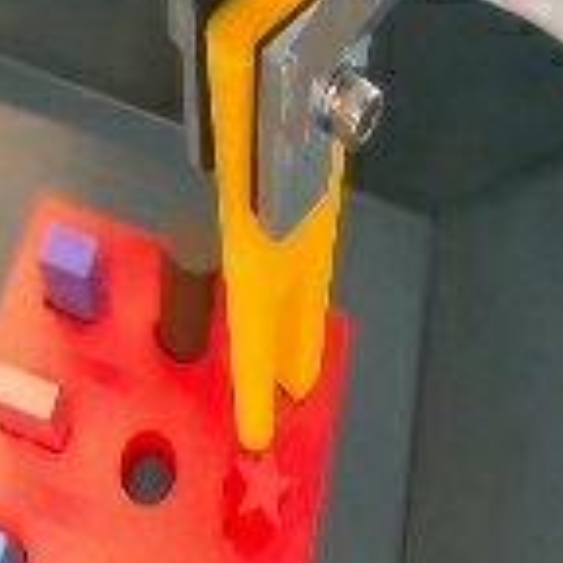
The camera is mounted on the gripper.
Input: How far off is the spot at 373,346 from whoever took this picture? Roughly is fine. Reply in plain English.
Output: It's 487 mm away.
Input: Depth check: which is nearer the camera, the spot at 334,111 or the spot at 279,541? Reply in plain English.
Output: Closer: the spot at 334,111
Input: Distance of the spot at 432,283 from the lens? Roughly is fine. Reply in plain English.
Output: It's 514 mm away.
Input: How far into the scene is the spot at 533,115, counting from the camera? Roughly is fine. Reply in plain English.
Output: Depth: 462 mm.
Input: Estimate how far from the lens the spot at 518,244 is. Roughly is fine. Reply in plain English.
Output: Depth: 474 mm.
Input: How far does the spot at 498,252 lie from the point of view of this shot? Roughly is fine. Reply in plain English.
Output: I'd say 483 mm.
